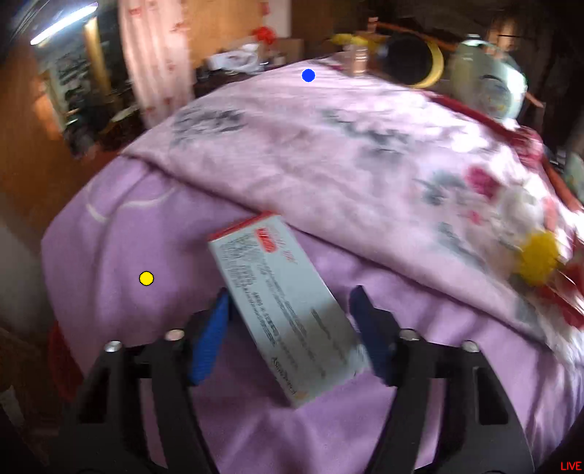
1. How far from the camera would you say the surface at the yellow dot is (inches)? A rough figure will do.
approximately 5 inches
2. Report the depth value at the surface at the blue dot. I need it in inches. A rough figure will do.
approximately 13 inches
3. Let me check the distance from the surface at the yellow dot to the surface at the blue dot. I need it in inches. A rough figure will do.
approximately 16 inches
